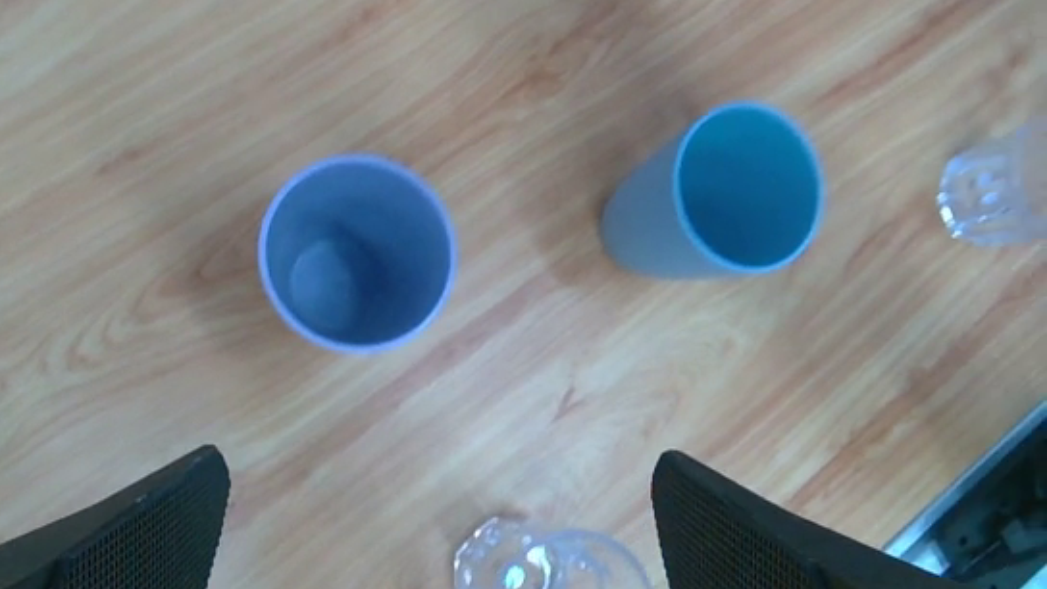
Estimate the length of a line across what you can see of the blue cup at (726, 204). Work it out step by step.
Real size ≈ 10.1 cm
Endpoints: (638, 270), (810, 143)
Size in the image = √((810 - 638)² + (270 - 143)²) = 214 px
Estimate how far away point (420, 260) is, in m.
0.338
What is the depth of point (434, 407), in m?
0.411
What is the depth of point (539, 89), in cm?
42.8
